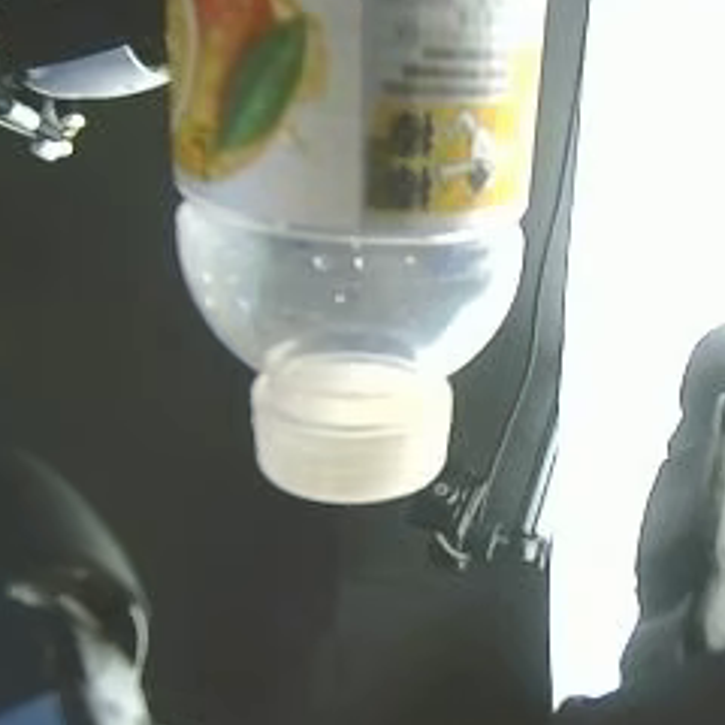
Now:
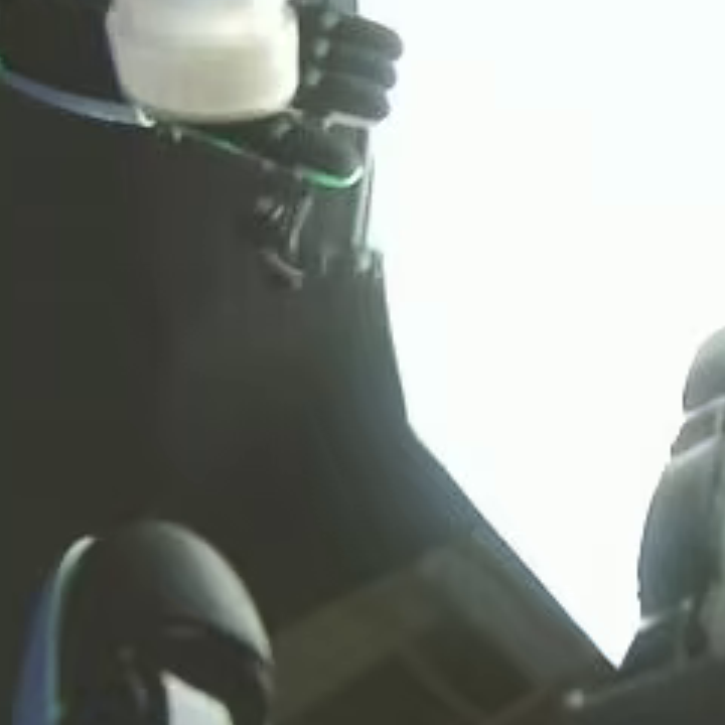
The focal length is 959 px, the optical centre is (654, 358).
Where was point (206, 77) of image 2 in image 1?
[344, 461]
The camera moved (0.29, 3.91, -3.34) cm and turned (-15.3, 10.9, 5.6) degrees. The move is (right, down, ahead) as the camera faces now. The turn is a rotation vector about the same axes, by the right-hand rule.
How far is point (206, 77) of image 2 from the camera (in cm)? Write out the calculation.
Match in image 1: (344, 461)
Lens distortion: too large to triangulate
Depth ≈ 19.4 cm
